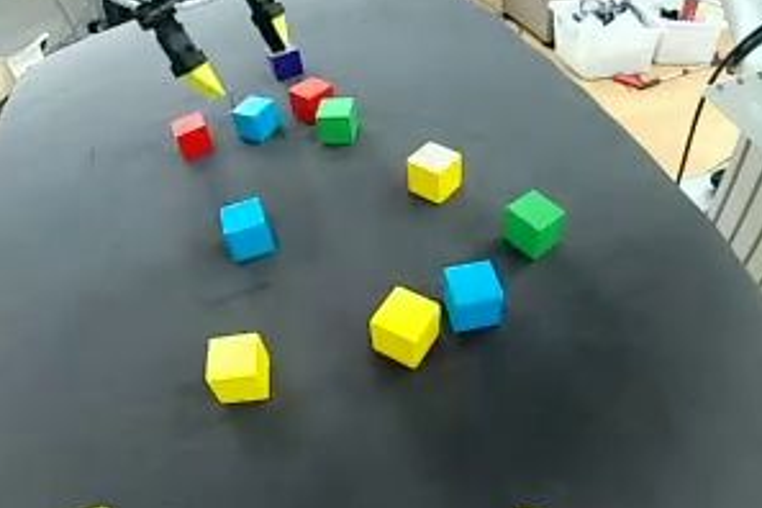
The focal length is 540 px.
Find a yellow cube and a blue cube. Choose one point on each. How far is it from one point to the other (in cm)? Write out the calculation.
Yellow cube: pixel (406, 316), depth ≈ 30.6 cm
Blue cube: pixel (475, 298), depth ≈ 30.5 cm
Difference across the image ≈ 4.3 cm
Depth difference = 30.6 - 30.5 = 0.1 cm
Straight-line distance = √(difference across the image² + depth difference²) = √(4.3² + 0.1²) = 4.3 cm
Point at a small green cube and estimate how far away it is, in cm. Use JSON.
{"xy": [532, 227], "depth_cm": 33.0}
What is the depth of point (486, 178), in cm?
40.4
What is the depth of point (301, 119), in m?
0.486
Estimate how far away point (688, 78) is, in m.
1.638
